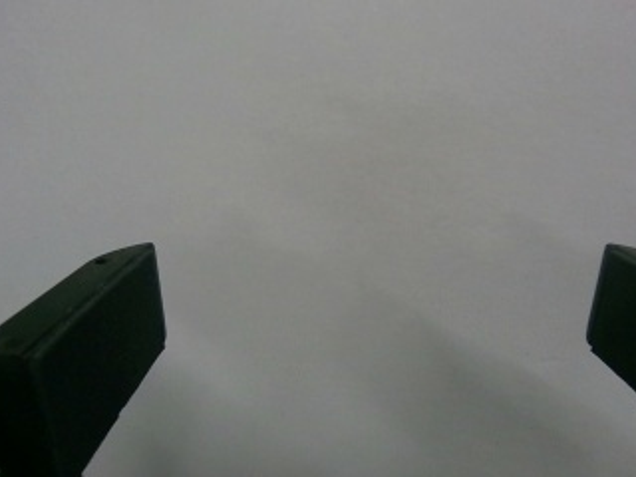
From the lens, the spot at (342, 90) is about 18.4 centimetres away.
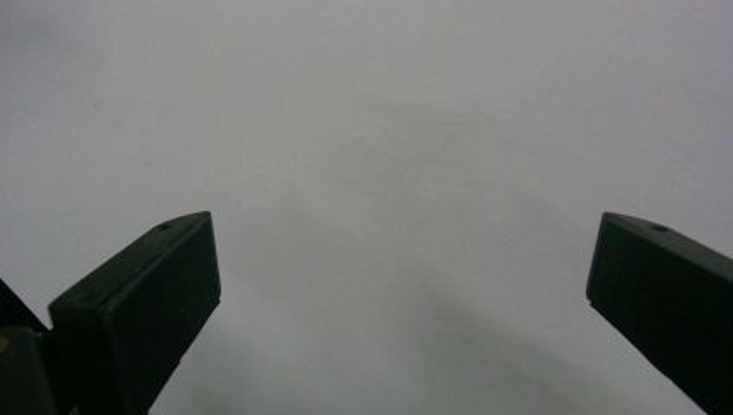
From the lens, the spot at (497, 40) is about 20.5 centimetres away.
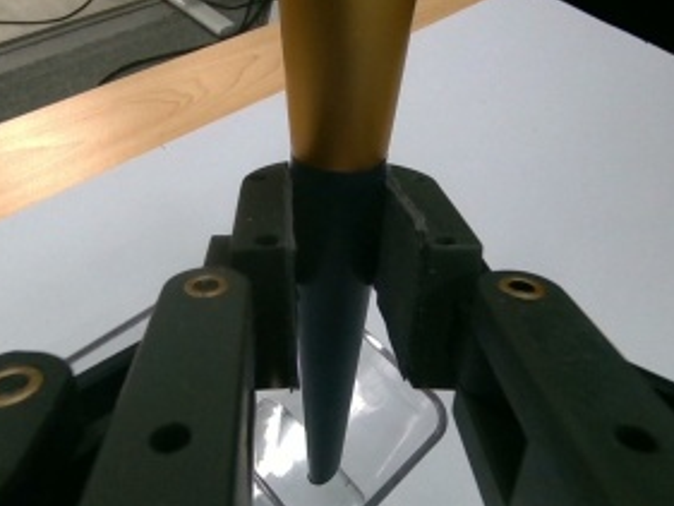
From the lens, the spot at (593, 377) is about 6.3 centimetres away.
